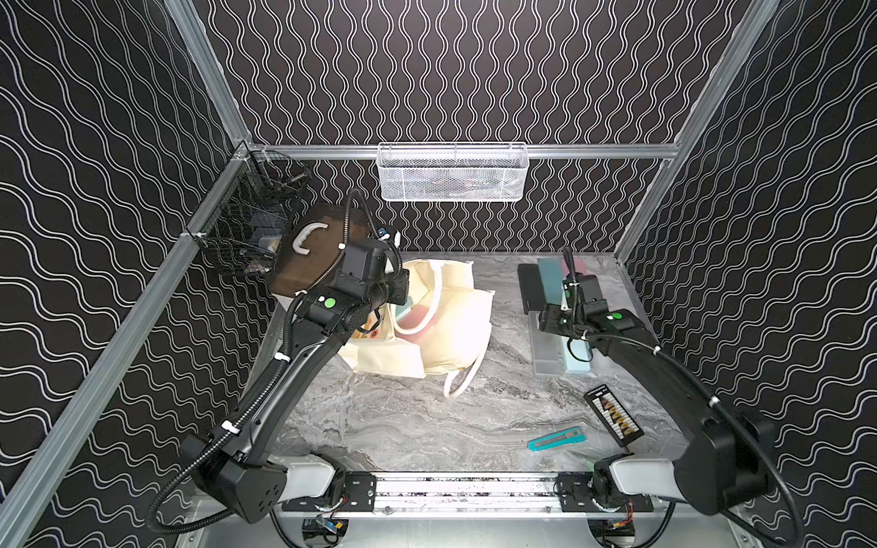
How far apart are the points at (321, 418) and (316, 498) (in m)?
0.261
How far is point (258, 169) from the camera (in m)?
0.968
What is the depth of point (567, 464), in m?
0.804
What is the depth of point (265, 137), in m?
0.941
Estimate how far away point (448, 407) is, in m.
0.886
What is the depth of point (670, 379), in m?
0.486
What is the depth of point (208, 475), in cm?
43.2
